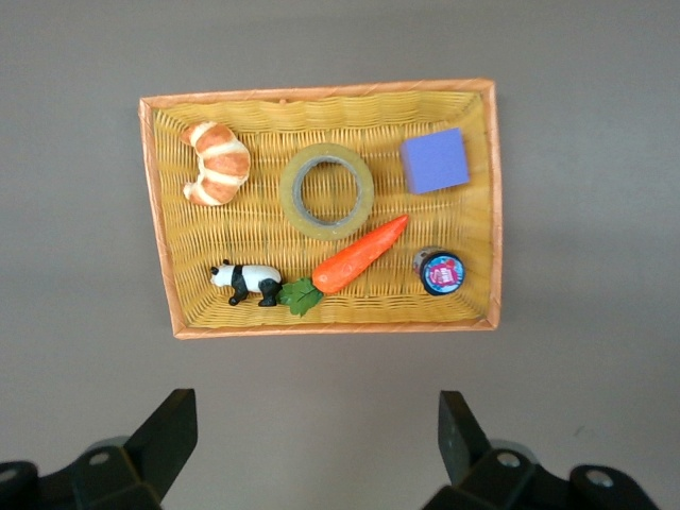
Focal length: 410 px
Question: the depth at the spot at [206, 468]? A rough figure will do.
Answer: 60 centimetres

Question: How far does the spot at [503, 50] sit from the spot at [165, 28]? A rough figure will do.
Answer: 41 centimetres

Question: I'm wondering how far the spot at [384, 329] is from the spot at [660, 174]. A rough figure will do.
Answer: 40 centimetres

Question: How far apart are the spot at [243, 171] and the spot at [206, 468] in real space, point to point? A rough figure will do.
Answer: 43 centimetres

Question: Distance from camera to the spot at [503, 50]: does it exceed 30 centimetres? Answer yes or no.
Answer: yes

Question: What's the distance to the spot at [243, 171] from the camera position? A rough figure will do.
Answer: 49 centimetres

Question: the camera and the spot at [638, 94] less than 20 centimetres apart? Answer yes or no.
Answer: no

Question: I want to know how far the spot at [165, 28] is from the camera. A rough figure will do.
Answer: 50 centimetres

